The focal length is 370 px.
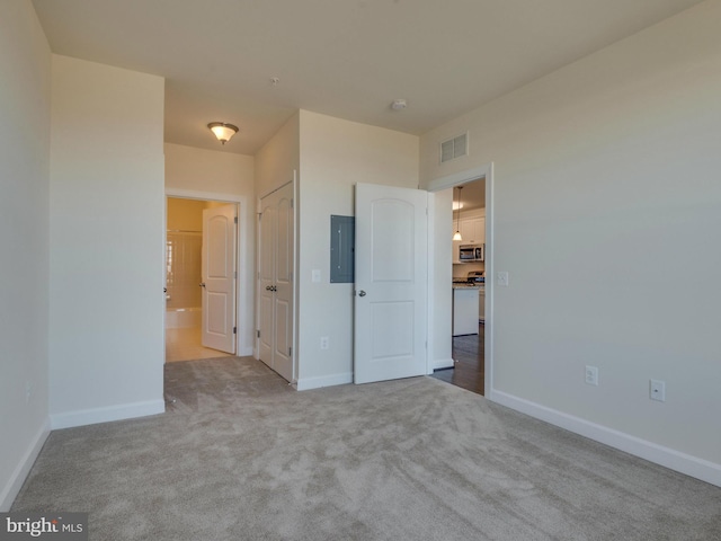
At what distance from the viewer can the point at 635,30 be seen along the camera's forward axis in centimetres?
236

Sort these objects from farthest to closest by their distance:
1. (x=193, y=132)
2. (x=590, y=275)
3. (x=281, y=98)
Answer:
(x=193, y=132) > (x=281, y=98) > (x=590, y=275)

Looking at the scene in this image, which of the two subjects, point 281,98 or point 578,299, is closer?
point 578,299

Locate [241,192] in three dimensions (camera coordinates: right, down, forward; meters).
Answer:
(-1.59, -1.04, 4.98)

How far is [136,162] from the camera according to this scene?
2.89m

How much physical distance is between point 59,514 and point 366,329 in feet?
8.49

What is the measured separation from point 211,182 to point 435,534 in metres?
4.50

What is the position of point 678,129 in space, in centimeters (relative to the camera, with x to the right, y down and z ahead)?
(188, -83, 221)

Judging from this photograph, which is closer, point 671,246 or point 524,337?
point 671,246

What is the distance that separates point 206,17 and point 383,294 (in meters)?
2.69

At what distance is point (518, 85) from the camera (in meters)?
3.07

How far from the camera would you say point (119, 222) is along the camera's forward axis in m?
2.85

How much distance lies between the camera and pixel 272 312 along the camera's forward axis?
4.32m

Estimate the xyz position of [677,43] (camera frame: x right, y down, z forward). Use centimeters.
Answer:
(187, -134, 221)

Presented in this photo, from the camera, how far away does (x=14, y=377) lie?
6.27 feet

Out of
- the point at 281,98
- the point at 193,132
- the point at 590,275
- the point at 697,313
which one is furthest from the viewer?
the point at 193,132

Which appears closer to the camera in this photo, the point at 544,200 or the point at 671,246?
the point at 671,246

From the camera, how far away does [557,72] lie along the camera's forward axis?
283cm

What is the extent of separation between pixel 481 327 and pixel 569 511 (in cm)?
588

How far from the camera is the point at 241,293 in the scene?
4953 millimetres

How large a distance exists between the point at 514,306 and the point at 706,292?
1.25 m

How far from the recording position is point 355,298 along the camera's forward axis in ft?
12.5

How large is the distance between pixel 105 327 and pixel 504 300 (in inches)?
126
